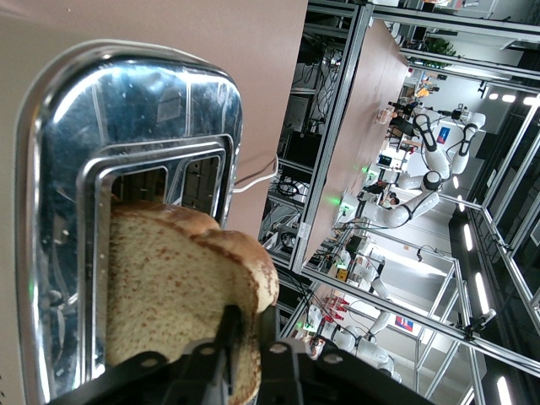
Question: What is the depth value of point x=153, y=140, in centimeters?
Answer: Estimated at 15.4cm.

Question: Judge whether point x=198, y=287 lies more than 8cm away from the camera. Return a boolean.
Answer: true

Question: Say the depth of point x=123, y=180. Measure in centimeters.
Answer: About 16.7cm from the camera.

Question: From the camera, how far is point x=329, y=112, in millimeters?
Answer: Close to 1317mm.

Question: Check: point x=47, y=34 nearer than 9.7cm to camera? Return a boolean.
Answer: false

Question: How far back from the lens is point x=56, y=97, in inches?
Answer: Estimated at 4.4in.

